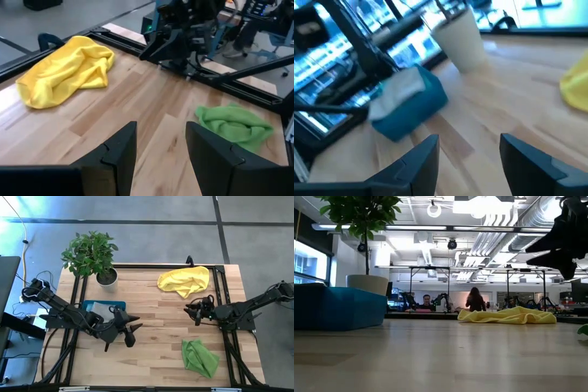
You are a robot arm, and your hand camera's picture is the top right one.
How far does the arm still need to advance before the fingertips are even with the grey cloth @ column 399, row 92? -> 36.7 centimetres
Does the grey cloth @ column 399, row 92 appear on the left or right relative to the tool tip? -> left
